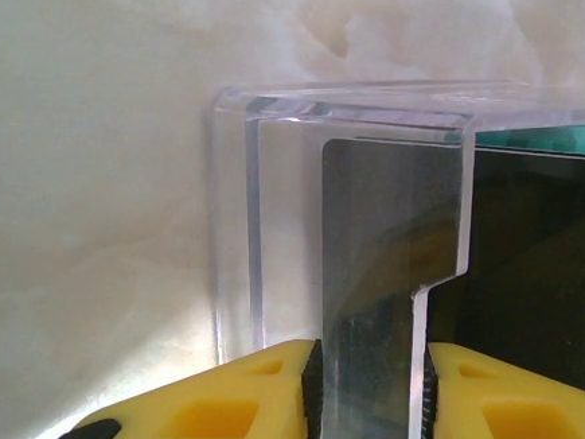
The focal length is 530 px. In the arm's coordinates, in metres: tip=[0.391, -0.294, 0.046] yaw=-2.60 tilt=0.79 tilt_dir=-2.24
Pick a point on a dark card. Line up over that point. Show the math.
Dark card: pixel (537, 265)
Spot straight below the gripper: (370, 367)
Gap right in the picture: about 0.022 m
Gap up in the picture: about 0.018 m
Picture right, in the arm's axes = (cos(yaw), sin(yaw)) = (cos(-2.60), sin(-2.60)) = (-0.857, -0.516)
Picture up, in the arm's axes = (-sin(yaw), cos(yaw)) = (0.516, -0.857)
Move = gap right * picture right + gap up * picture up = 0.022 * (-0.857, -0.516) + 0.018 * (0.516, -0.857) = (-0.010, -0.027) m
New position = tip + move = (0.391, -0.294) + (-0.010, -0.027) = (0.381, -0.321) m
Length of the move = sqrt((-0.010)^2 + (-0.027)^2) = 0.029 m
Lined up to begin with (within 0.02 m)? 0.029 >= 0.02, so no
